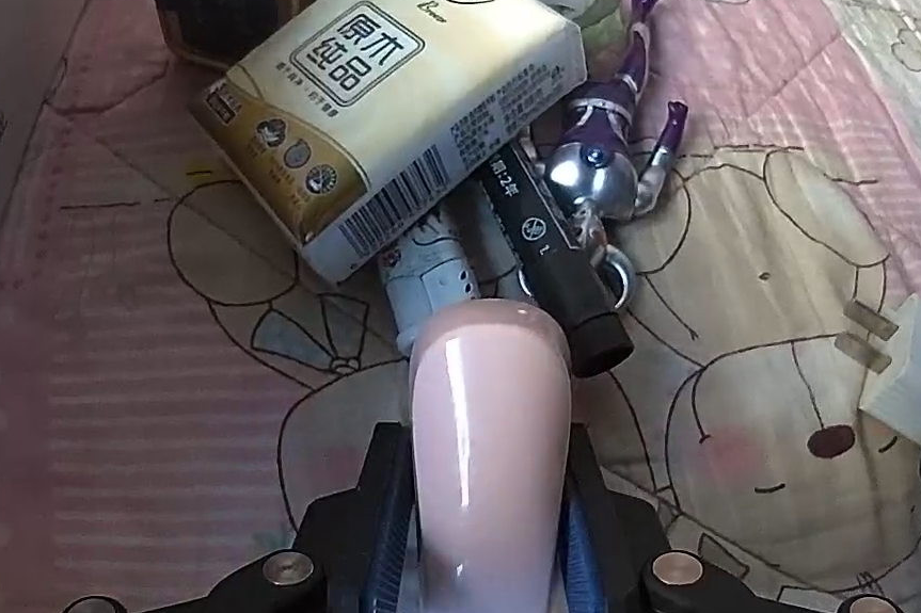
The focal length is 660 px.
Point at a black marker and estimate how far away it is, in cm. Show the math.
Location: (554, 249)
Opposite edges: (522, 279), (578, 246)
Size in pixels = √((578 − 522)² + (279 − 246)²) = 65 px
Actual size ≈ 1.3 cm
Depth = focal length × actual size / size in pixels = 660 × 1.3 / 65 = 13.2 cm
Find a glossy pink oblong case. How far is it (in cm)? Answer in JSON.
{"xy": [490, 441], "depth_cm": 9.1}
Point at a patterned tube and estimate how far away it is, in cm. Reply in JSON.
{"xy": [431, 276], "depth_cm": 13.8}
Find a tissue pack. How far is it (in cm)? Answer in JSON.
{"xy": [405, 100], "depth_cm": 12.6}
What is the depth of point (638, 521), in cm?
9.1
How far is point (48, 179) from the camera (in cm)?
14.7
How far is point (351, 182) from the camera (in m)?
0.12
